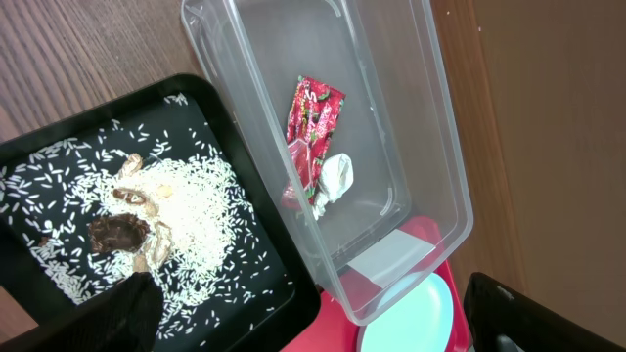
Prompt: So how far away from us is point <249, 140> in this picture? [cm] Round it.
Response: 29

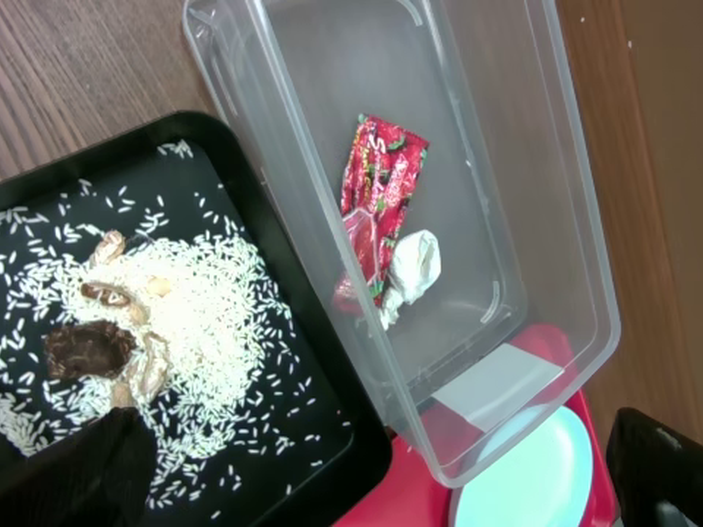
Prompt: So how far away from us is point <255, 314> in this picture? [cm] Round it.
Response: 32

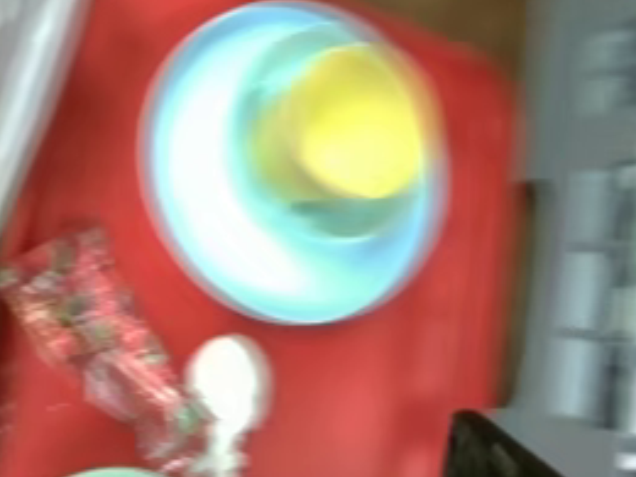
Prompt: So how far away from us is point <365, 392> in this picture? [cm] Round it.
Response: 48

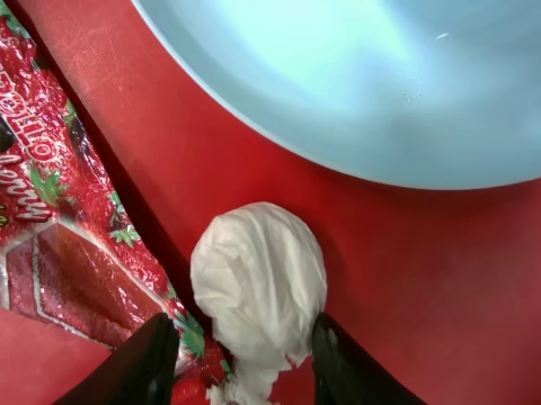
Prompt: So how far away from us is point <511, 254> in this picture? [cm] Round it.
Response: 13

